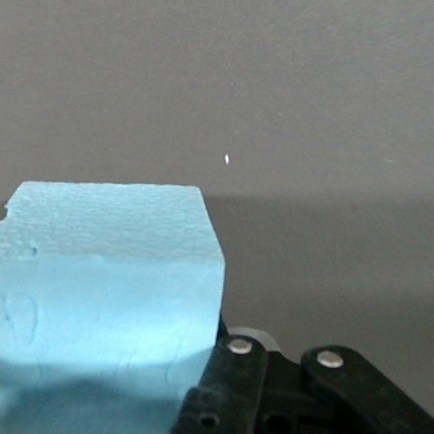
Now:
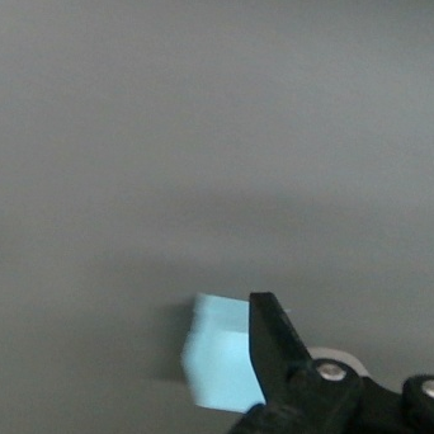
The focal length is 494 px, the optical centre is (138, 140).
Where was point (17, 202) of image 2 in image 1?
out of view
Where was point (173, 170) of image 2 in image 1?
out of view
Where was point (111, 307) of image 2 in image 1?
out of view
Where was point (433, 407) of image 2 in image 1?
on the gripper
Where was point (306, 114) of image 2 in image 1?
out of view
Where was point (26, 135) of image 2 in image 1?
out of view
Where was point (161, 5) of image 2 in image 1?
out of view
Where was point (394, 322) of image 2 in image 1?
out of view
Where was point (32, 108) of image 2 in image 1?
out of view
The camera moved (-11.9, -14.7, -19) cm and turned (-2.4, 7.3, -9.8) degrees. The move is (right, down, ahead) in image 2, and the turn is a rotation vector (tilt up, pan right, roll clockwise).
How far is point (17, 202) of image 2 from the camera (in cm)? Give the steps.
In image 1: out of view, so can't triangulate
Depth ≈ 38.2 cm
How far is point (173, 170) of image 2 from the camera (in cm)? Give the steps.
In image 1: out of view, so can't triangulate
Depth ≈ 38.8 cm
